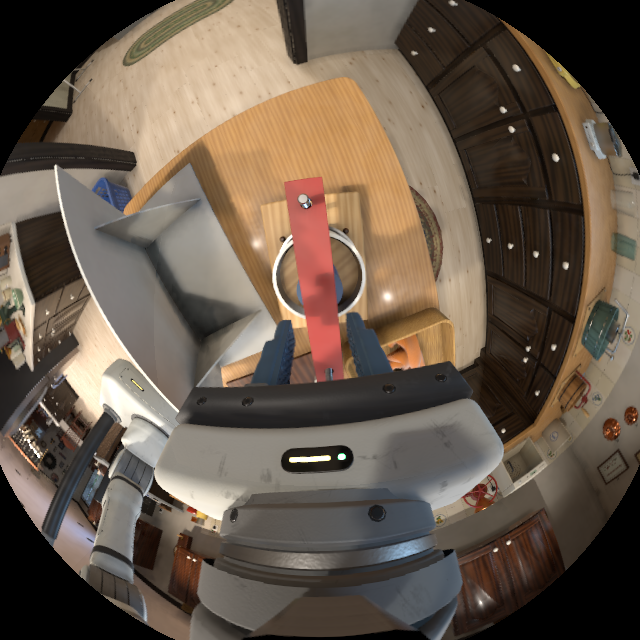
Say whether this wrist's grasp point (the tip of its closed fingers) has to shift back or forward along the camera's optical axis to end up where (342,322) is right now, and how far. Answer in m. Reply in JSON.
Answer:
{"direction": "forward", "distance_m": 0.228}

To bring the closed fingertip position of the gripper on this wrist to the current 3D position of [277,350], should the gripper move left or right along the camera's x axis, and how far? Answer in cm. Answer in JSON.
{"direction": "left", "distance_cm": 2.5}

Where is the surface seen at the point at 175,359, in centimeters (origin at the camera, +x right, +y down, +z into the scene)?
(-20.0, 5.5, 24.3)

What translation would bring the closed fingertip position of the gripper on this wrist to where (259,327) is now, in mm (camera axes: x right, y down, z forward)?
(-125, 10, 260)

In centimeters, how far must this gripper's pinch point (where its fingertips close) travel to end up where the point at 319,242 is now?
7.3

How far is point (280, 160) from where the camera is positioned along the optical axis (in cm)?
28.5

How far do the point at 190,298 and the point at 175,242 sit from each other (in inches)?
4.87

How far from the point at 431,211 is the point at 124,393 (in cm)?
164.5

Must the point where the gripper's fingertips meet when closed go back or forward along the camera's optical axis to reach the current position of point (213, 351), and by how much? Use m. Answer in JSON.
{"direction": "forward", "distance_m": 0.161}

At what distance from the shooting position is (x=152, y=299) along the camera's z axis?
267 mm

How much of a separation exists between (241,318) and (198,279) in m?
0.12

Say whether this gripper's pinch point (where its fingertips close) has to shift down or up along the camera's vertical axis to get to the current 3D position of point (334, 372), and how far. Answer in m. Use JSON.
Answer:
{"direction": "down", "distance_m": 0.054}

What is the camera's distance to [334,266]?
0.26 metres

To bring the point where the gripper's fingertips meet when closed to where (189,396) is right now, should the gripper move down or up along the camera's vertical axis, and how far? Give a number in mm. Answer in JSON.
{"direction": "down", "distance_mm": 26}

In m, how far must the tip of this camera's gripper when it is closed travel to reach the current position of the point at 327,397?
0.10

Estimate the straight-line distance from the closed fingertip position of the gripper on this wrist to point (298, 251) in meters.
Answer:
0.07

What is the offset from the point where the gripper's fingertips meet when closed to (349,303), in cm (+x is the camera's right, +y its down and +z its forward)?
(3.9, -2.7, 11.0)

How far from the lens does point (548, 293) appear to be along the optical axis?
0.60 metres

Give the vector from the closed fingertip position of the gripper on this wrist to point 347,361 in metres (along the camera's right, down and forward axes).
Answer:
(0.052, 0.072, 0.226)

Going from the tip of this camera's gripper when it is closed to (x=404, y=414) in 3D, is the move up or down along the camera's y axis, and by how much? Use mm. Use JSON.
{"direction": "down", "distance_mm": 24}
